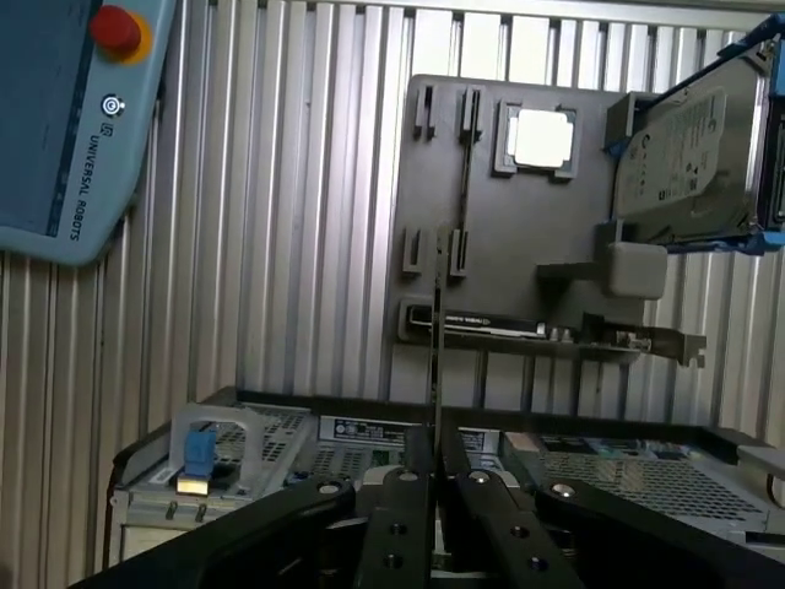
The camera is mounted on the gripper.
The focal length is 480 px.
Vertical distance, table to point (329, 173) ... 0.000 m
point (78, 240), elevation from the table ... 0.033 m
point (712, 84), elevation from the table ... 0.120 m
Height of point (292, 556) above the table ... 0.305 m
